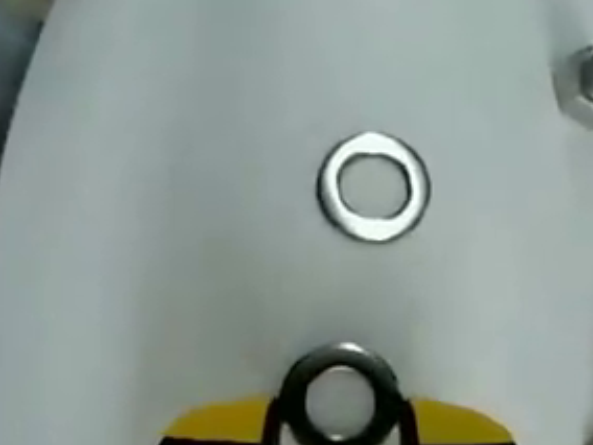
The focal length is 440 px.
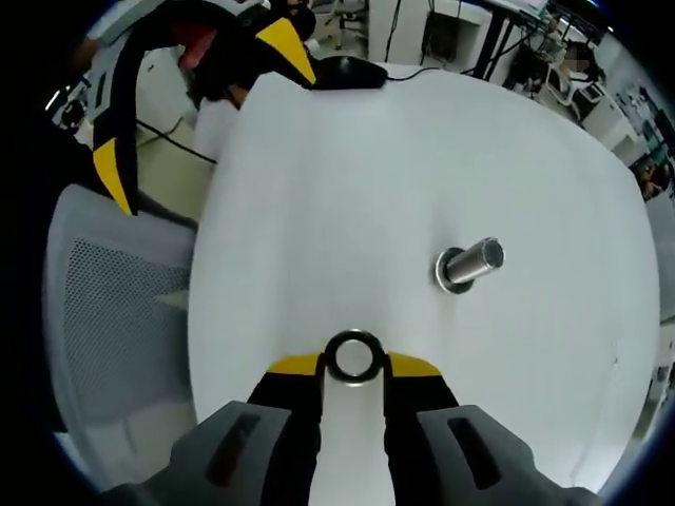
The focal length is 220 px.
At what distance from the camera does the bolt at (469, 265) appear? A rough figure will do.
The camera depth at the bolt at (469, 265) is 12 cm.
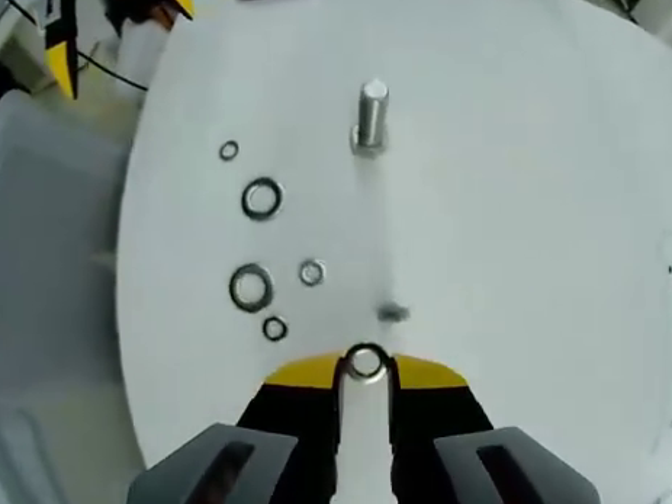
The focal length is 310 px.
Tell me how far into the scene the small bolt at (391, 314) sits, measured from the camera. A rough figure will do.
The small bolt at (391, 314) lies at roughly 21 cm from the camera.
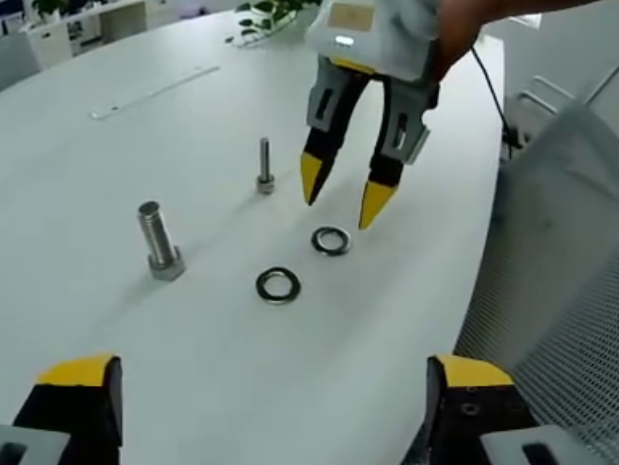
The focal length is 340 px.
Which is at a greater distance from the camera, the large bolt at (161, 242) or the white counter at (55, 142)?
Out of the large bolt at (161, 242) and the white counter at (55, 142), the one further from the camera is the white counter.
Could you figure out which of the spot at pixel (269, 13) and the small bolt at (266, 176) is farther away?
Out of the spot at pixel (269, 13) and the small bolt at (266, 176), the one further from the camera is the spot at pixel (269, 13).
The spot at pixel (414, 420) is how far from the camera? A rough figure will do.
The z-distance from the camera to the spot at pixel (414, 420) is 20 cm.
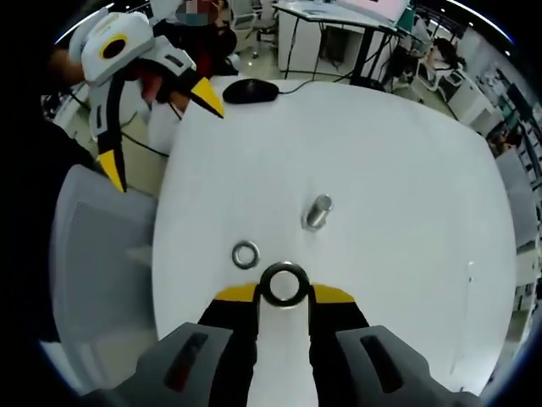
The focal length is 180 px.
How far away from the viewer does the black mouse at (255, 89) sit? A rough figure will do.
The camera depth at the black mouse at (255, 89) is 29 cm.
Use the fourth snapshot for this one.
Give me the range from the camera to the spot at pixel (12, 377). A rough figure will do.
The spot at pixel (12, 377) has a depth from the camera of 17 cm.
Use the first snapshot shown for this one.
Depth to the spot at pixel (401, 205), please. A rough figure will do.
From the lens, the spot at pixel (401, 205) is about 14 cm away.
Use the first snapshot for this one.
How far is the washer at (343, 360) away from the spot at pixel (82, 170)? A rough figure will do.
The washer at (343, 360) and the spot at pixel (82, 170) sit about 11 cm from each other.
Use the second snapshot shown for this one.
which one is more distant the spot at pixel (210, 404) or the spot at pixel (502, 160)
Depth comparison of the spot at pixel (210, 404) and the spot at pixel (502, 160): the farther is the spot at pixel (502, 160).
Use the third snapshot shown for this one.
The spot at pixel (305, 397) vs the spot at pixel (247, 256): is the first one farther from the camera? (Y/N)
N
